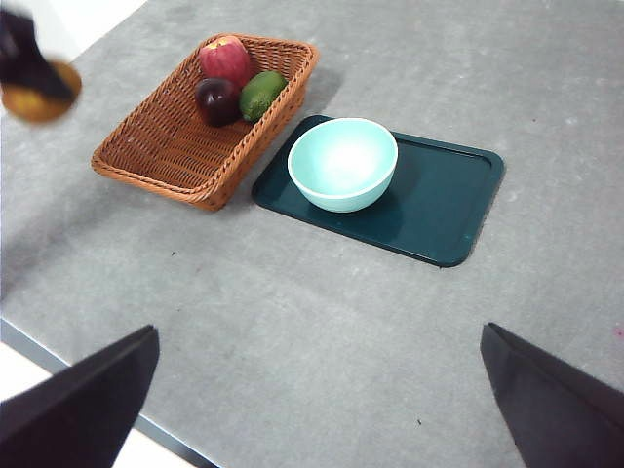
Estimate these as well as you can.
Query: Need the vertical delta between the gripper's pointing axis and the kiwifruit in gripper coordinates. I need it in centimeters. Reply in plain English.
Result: The TCP, moving up or down in the tool frame to center on the kiwifruit, needs to go 4.6 centimeters up.
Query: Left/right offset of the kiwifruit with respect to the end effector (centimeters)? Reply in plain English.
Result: Laterally, the kiwifruit lies away from the gripper tips by 24.9 centimeters left.
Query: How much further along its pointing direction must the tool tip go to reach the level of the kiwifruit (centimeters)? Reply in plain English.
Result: Along where the gripper points, the separation between its tips and the kiwifruit is 30.3 centimeters.
